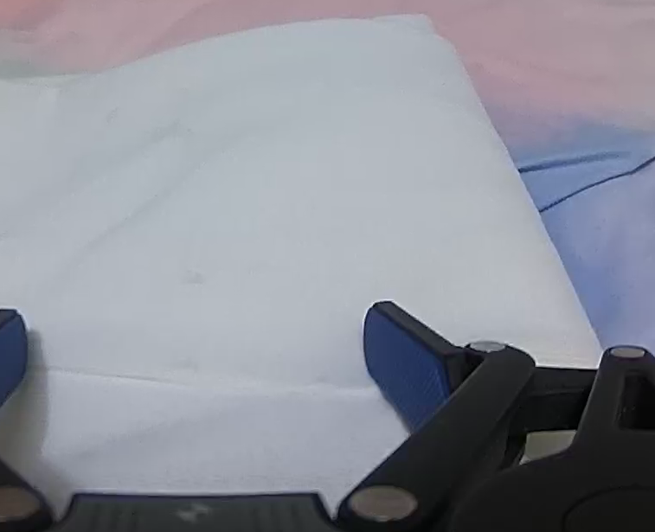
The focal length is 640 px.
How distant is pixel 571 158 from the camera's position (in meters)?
0.288

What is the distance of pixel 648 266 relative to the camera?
0.804ft

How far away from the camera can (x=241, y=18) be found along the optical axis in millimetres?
386

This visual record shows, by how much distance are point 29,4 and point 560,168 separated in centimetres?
38.1

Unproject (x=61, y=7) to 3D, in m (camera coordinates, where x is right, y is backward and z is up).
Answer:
(-0.187, -0.403, 0.184)

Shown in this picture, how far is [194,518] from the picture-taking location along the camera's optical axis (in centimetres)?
5.9

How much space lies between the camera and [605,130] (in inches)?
12.02

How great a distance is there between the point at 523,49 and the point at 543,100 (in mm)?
51

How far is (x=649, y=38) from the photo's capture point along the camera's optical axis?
0.374 m

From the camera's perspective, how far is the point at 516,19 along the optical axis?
0.380 m

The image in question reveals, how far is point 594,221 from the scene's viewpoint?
26.3cm

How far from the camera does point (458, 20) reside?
1.239ft

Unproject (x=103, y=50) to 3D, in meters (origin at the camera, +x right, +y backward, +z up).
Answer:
(-0.139, -0.368, 0.135)

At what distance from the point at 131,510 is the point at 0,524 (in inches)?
0.52

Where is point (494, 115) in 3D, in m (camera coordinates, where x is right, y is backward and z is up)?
(0.087, -0.314, 0.073)
